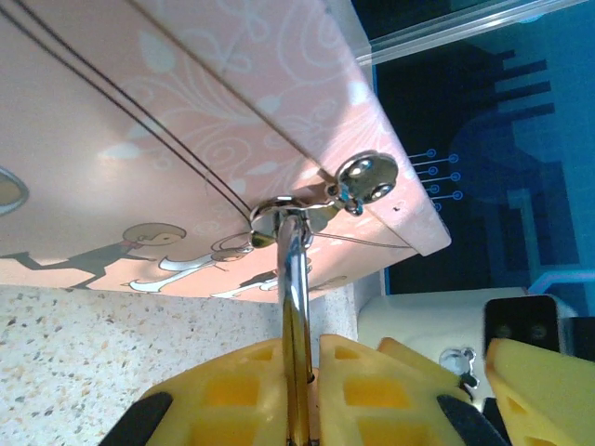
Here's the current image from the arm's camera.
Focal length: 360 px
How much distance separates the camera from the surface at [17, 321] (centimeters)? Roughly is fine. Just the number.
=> 13
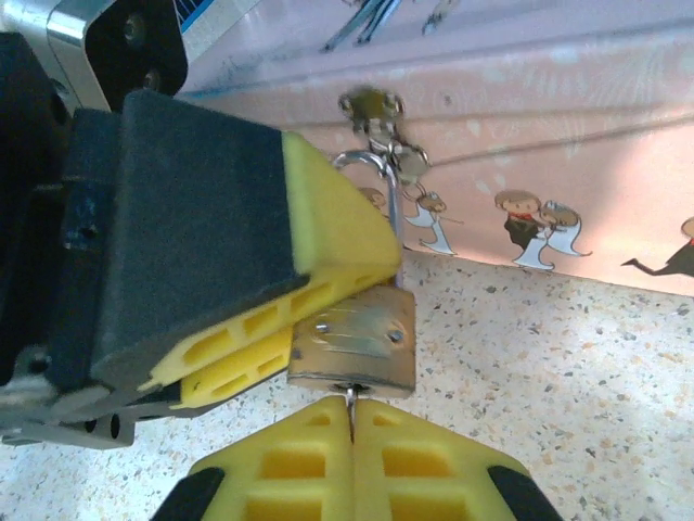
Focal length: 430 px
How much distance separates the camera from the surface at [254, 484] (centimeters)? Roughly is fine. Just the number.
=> 6
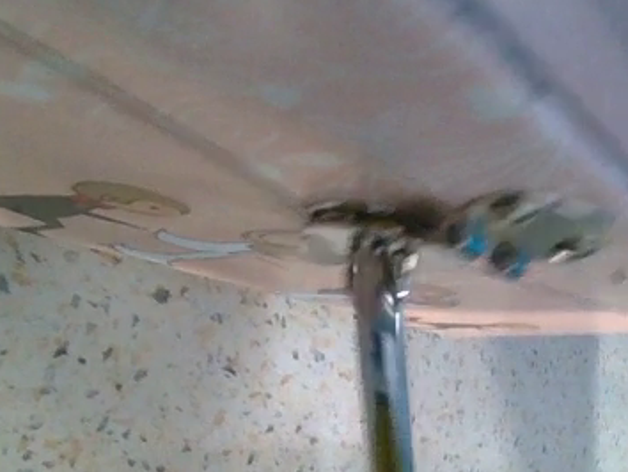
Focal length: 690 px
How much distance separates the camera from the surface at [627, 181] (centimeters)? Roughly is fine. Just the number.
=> 7
